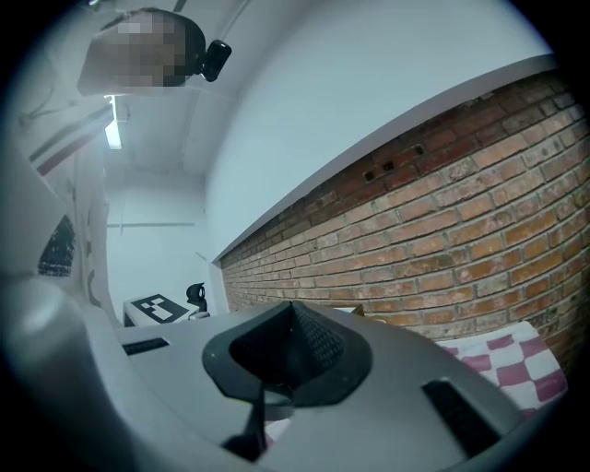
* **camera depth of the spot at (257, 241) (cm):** 109
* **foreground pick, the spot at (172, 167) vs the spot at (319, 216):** spot at (319, 216)
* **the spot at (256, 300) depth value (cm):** 117
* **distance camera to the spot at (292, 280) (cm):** 79
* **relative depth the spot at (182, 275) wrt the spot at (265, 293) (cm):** 79
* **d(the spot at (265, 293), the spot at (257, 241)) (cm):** 42
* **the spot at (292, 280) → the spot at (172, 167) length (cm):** 307
